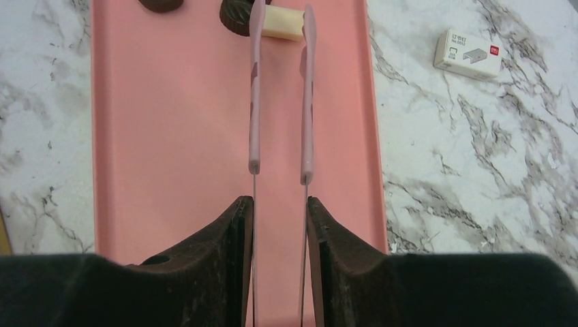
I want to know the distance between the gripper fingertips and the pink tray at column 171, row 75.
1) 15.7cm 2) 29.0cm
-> 1)
